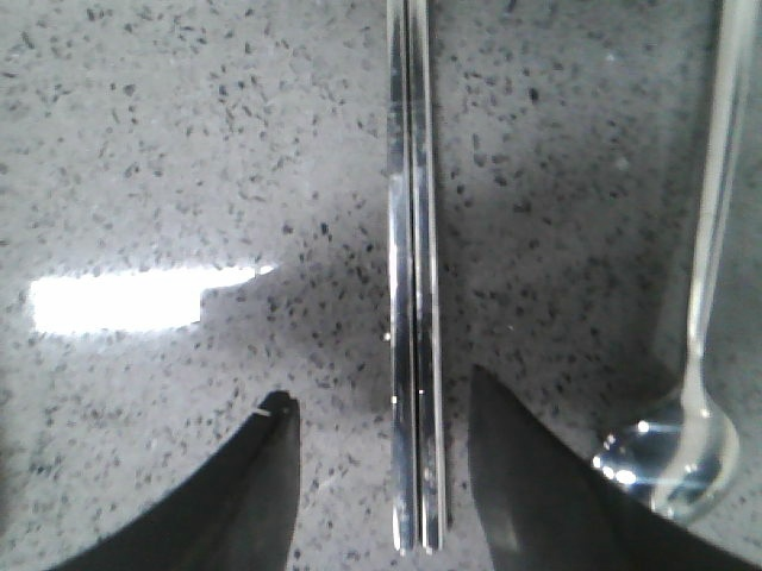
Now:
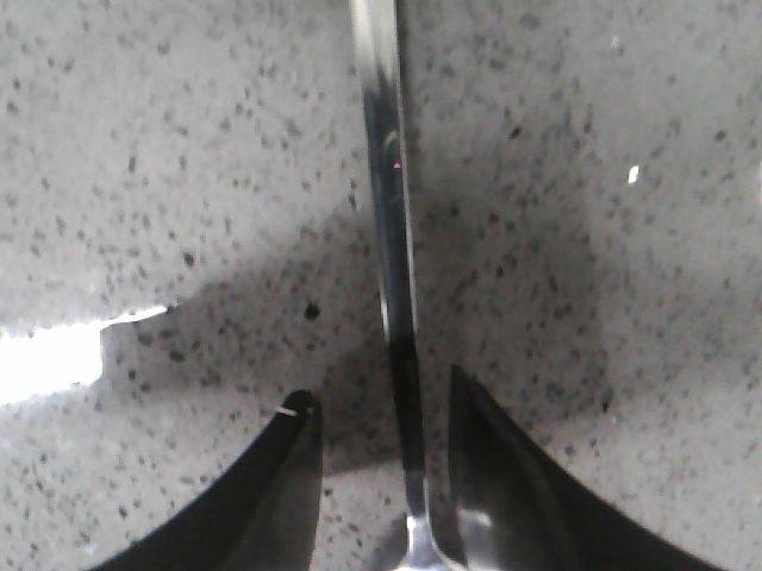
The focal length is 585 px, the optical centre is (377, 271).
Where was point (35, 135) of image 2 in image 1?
out of view
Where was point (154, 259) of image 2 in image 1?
[508, 90]
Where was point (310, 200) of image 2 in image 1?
[651, 60]
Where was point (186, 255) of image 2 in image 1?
[535, 91]
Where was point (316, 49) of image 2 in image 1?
out of view
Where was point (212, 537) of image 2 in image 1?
on the gripper
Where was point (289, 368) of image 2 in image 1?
[593, 210]
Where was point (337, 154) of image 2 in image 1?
[686, 23]
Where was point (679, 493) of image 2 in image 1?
out of view
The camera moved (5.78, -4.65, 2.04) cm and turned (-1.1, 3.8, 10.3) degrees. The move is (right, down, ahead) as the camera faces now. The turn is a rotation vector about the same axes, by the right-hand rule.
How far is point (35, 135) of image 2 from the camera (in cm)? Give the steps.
Match in image 1: out of view, so can't triangulate
Depth ≈ 11.1 cm
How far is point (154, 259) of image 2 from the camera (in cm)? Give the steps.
Match in image 1: (508, 90)
Lens distortion: small
Corrected for the turn = (508, 90) rotated by (1.1, -3.8, -10.3) degrees = (434, 63)
Shift in x = 434 − 154 = 280 px
Pixels from centre = 434 − 377 = 57 px
Depth = (focal length × move right − pixels from centre × move ahead) / shift = (585 × 5.78 − 57 × 2.04) / 280 = (3381.3 − 116.28) / 280 = 3265.02 / 280 = 11.7 cm
